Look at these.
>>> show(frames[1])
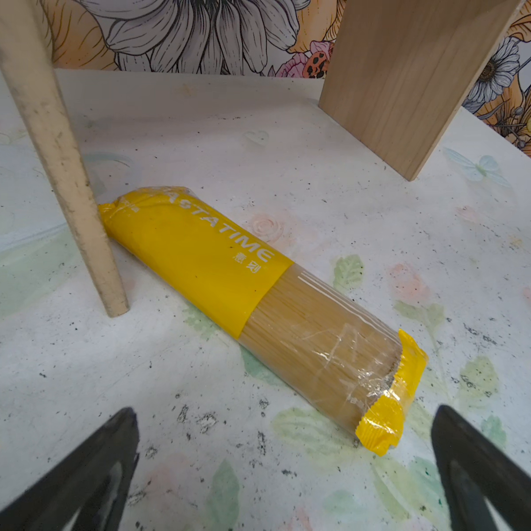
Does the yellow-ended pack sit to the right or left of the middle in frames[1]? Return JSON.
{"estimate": "right"}
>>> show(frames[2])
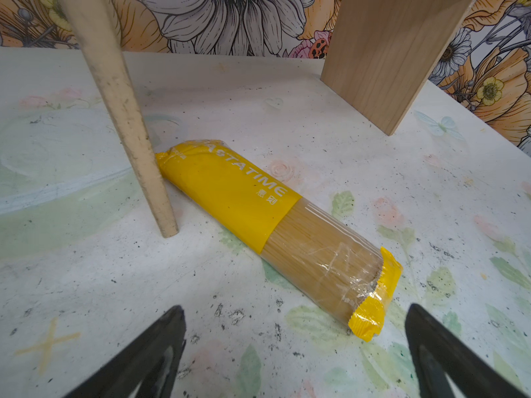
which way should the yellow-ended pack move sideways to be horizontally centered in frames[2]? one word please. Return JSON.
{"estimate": "left"}
